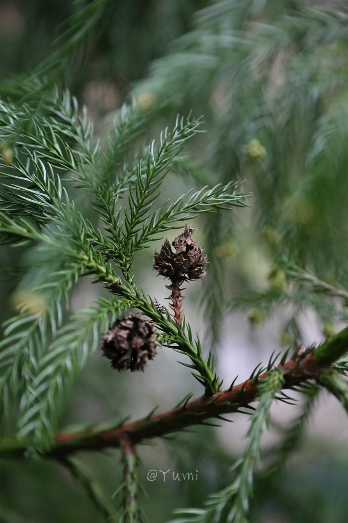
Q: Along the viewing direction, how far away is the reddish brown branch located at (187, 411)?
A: About 250 mm.
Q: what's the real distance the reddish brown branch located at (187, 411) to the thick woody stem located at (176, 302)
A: Around 39 mm, point to point.
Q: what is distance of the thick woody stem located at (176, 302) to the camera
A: It's 252 mm away.
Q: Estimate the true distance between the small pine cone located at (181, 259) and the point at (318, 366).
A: The distance is about 59 mm.
